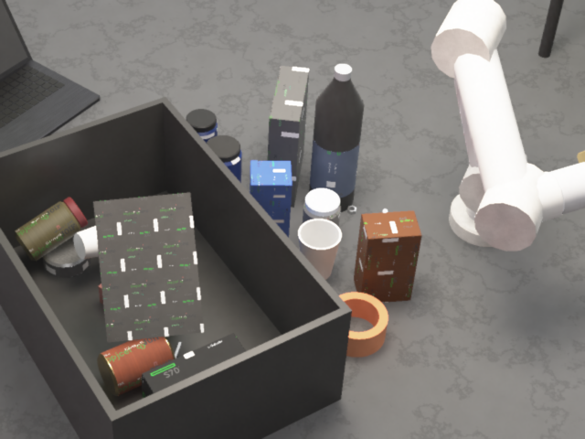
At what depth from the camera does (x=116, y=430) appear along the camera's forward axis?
61.92 inches

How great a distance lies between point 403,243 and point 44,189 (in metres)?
0.65

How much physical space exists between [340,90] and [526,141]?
54.6 centimetres

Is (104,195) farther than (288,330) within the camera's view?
Yes

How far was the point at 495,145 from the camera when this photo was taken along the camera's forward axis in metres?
1.85

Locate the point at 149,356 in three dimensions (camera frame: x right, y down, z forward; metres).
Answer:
(-0.230, 0.220, 1.828)

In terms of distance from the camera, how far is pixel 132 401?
6.055 feet

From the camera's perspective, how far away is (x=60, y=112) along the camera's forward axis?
235.5cm

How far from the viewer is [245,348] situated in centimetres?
193.5

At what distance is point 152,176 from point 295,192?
276 mm

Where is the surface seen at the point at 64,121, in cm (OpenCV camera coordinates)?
(-46.9, -20.2, 233.6)

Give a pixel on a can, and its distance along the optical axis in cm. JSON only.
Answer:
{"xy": [65, 261], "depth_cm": 201.5}

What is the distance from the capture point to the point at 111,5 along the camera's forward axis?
266.5 centimetres

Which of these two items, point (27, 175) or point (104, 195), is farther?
point (104, 195)

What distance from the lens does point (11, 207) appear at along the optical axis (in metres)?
2.02

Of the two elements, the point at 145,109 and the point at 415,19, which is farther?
the point at 415,19

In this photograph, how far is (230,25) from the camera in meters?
2.63

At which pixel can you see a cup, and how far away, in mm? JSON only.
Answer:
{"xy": [320, 244], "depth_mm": 2071}

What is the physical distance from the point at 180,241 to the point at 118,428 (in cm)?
37.6
